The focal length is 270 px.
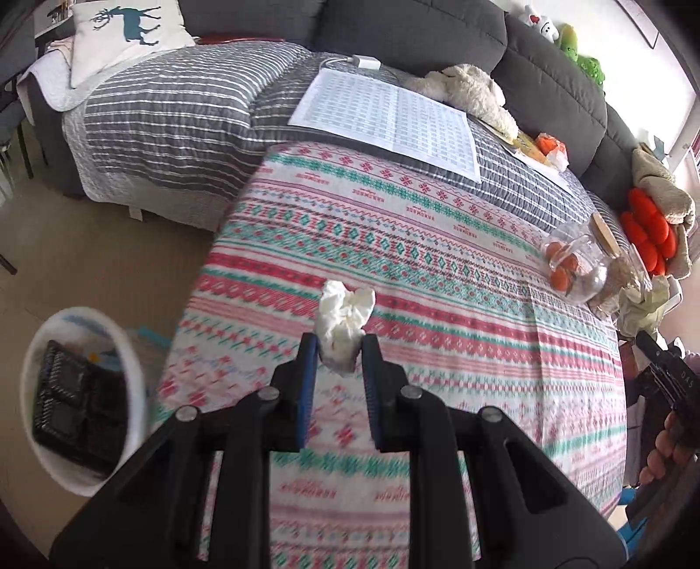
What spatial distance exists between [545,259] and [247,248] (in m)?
0.46

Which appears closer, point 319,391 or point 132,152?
point 319,391

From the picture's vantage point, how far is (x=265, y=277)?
0.23 metres

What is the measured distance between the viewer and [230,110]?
13.09 inches

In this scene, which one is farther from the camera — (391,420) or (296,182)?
(296,182)

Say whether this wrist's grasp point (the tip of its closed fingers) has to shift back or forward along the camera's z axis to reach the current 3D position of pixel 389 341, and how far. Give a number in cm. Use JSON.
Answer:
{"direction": "forward", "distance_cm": 9.6}

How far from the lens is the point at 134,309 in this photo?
0.46 m

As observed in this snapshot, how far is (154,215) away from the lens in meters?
0.58

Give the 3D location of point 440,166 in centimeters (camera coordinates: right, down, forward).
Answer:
(14.4, -15.4, 34.2)

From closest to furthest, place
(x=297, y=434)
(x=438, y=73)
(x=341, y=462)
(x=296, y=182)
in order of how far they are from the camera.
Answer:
(x=297, y=434), (x=341, y=462), (x=296, y=182), (x=438, y=73)

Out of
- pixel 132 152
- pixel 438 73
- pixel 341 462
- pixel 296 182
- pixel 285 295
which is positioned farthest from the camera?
pixel 438 73

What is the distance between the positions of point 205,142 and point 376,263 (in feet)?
1.11

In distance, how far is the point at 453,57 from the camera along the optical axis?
533mm

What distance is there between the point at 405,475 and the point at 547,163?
0.78 meters

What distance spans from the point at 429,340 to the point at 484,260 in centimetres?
15.3

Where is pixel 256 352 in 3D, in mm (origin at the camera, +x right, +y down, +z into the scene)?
(-64, 59, 194)

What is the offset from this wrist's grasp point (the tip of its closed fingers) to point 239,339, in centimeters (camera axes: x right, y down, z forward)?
(-7.8, 1.5, 6.6)

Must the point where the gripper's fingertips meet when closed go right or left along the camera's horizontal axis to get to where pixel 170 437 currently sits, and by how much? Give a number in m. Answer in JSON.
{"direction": "left", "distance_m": 0.045}

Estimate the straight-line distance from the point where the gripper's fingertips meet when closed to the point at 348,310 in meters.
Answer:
0.02

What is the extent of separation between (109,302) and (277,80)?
1.990 ft

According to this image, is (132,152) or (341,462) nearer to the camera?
(341,462)

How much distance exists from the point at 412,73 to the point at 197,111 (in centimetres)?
59.5

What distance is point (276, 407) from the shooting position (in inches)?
2.84

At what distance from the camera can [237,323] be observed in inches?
7.98

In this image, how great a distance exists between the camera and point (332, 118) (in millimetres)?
335

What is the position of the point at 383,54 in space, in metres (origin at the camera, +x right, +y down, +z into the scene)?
(0.125, -0.623, 0.566)

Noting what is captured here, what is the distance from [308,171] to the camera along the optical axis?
311 mm
